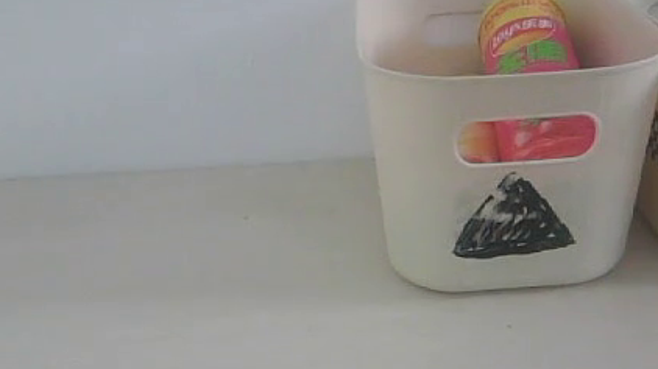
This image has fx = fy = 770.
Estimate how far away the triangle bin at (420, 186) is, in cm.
43.2
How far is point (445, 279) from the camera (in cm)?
47.6
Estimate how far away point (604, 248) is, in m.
0.472
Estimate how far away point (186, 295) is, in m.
0.499
